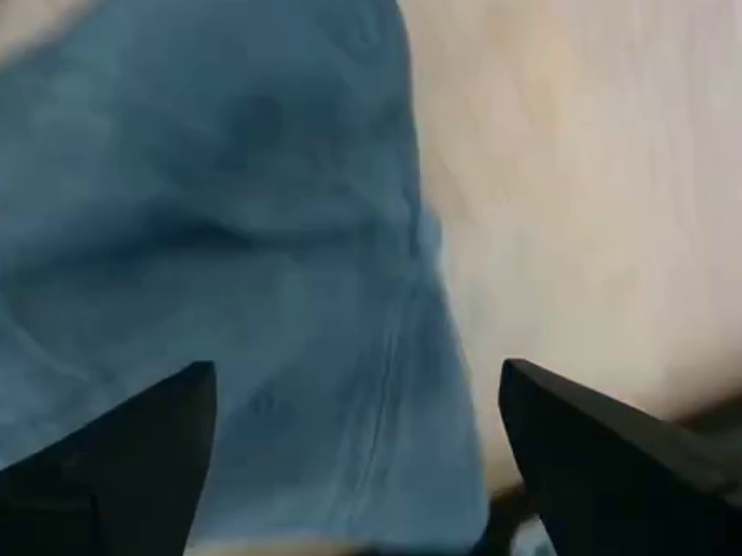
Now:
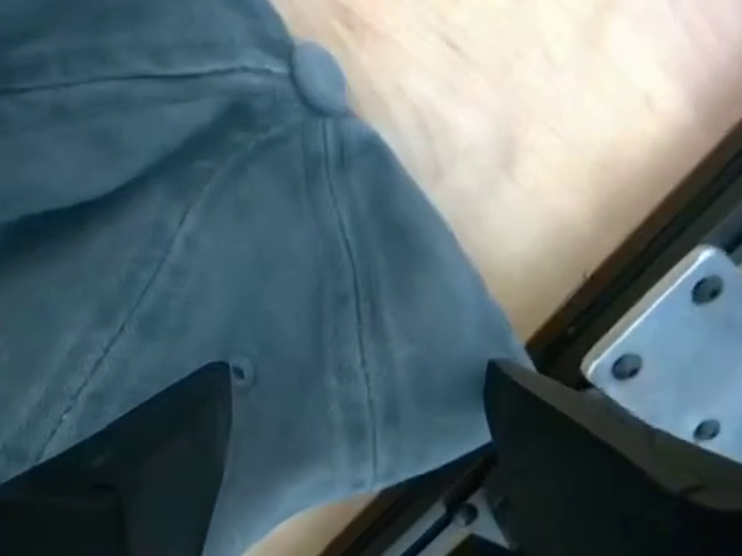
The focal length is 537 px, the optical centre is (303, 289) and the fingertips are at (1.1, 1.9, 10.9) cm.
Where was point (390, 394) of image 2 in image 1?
[388, 463]
